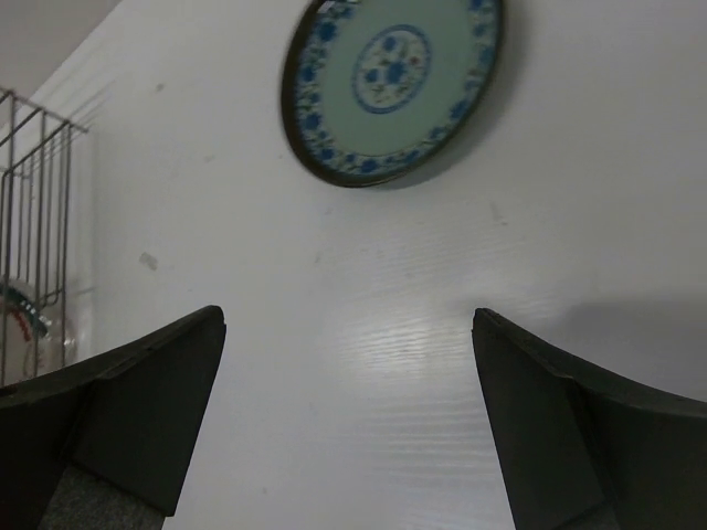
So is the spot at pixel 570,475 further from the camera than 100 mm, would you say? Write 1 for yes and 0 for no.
0
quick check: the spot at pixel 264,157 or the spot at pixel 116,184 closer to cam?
spot at pixel 264,157
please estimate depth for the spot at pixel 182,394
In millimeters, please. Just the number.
117
